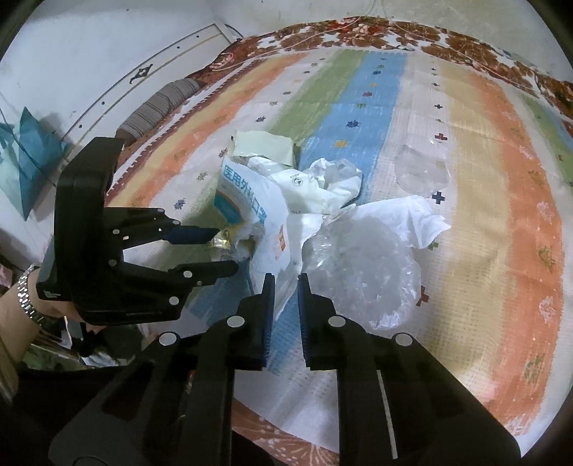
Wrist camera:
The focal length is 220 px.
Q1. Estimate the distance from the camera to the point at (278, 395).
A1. 0.147 m

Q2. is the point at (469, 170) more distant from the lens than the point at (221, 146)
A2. Nope

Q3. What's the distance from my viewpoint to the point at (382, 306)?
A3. 0.119 m

